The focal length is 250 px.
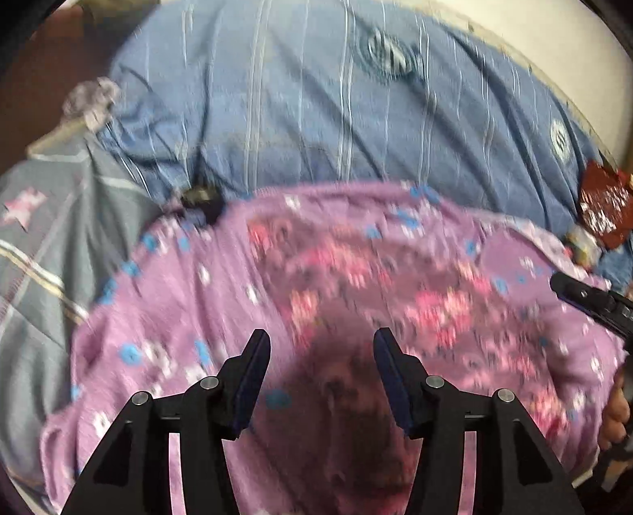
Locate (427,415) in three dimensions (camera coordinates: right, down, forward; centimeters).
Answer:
(3.3, 4.6, 6.0)

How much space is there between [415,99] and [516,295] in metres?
0.336

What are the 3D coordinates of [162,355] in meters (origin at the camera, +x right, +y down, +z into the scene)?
(-0.140, 0.087, 0.189)

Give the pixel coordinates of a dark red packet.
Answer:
[607, 203]

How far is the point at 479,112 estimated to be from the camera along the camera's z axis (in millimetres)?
332

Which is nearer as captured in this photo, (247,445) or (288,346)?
(247,445)

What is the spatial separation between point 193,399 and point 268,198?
0.323 meters

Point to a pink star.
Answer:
(24, 206)

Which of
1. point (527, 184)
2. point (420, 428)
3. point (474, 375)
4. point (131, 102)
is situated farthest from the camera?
point (527, 184)

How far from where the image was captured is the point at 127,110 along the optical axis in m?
0.268

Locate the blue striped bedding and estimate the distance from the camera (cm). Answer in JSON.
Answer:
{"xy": [318, 105], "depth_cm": 32.0}

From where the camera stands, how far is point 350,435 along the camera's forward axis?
143 millimetres

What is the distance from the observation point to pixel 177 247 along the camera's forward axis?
0.964ft

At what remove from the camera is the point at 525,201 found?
1.281ft

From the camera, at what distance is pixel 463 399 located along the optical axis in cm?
6.3

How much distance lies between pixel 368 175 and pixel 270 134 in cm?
15.4

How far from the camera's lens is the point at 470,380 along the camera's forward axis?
0.592 ft

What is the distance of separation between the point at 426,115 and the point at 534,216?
0.334 m

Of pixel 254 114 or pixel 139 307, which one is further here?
pixel 254 114

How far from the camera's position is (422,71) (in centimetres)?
30.7
